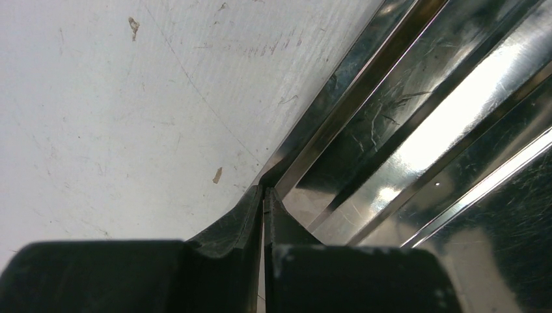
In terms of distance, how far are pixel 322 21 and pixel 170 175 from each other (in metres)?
0.127

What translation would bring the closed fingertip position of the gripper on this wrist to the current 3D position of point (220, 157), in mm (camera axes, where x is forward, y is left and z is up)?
(16, 26, 18)

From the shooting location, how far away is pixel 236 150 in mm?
160

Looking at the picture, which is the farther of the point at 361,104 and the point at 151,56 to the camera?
the point at 151,56

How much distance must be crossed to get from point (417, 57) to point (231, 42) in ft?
0.277

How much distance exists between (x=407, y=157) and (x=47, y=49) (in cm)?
21.7

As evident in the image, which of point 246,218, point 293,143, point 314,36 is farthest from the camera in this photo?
point 293,143

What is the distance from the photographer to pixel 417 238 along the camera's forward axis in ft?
0.476

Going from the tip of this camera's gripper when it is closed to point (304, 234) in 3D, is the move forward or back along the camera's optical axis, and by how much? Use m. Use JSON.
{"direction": "back", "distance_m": 0.065}

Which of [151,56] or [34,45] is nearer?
[151,56]

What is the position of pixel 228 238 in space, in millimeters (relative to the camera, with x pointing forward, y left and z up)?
(80, 13, -22)

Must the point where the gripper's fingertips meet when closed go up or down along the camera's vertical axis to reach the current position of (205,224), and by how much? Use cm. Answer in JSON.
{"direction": "down", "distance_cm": 2.7}

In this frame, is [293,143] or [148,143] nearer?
[293,143]

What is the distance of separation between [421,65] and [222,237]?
0.104 metres

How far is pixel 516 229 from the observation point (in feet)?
0.421

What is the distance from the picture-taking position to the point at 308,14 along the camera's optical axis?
12.3cm

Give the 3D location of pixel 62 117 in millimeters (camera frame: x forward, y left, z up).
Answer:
(190, 145, 29)

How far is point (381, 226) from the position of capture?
14.9 centimetres

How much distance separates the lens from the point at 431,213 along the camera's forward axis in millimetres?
138

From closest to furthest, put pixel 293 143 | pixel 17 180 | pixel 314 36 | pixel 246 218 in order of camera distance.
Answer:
pixel 246 218 → pixel 314 36 → pixel 293 143 → pixel 17 180

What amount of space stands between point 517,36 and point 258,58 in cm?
10.4

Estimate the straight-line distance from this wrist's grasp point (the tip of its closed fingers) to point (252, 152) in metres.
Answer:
0.023

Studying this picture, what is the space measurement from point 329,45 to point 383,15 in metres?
0.024

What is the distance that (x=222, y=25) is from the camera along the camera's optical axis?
0.135 metres

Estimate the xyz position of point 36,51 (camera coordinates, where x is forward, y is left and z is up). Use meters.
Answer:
(0.174, 0.149, 0.068)

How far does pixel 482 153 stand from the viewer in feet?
0.397

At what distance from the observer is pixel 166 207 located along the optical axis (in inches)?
7.63
